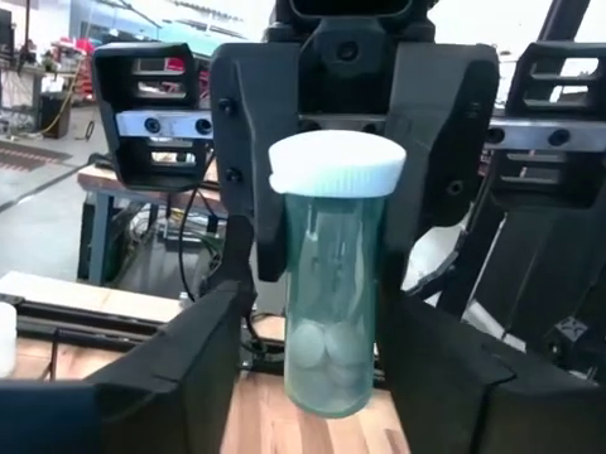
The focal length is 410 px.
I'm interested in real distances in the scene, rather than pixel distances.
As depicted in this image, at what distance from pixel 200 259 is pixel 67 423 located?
8.646ft

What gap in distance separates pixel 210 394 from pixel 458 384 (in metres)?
0.04

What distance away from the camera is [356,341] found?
10.4 cm

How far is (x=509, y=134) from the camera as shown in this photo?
0.15m

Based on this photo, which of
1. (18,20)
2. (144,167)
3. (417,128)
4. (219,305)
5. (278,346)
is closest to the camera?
(219,305)

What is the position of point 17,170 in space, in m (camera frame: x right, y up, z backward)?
(-2.685, 0.528, -3.643)

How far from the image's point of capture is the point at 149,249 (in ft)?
8.44

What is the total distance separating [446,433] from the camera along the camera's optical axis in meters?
0.07

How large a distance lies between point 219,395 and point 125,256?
2356mm

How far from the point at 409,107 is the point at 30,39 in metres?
5.59

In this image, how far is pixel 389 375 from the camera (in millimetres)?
93

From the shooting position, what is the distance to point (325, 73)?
0.16 m

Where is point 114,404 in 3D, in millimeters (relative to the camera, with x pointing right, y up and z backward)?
(-18, -17, -37)

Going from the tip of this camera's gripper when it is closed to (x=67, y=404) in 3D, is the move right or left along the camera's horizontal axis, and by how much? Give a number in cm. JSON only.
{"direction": "left", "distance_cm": 2.3}

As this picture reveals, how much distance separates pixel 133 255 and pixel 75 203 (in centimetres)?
136.1

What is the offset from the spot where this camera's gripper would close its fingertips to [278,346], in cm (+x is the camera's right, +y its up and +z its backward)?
(-4.7, -18.7, -59.5)

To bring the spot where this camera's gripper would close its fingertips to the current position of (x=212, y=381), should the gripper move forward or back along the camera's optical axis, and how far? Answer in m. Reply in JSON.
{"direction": "back", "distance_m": 0.037}

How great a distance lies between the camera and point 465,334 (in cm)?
7.6

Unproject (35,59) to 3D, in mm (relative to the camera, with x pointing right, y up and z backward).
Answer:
(-3028, 1898, -4418)

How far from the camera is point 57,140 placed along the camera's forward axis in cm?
474.6

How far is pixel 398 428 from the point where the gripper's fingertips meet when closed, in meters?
0.60

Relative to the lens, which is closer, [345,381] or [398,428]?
[345,381]

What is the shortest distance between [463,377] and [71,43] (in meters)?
5.36

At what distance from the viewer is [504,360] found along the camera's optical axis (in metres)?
0.07

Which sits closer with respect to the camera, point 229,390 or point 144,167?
point 229,390

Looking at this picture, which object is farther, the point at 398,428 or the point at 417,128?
the point at 398,428

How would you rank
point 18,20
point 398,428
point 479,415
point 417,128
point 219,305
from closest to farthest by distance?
point 479,415, point 219,305, point 417,128, point 398,428, point 18,20
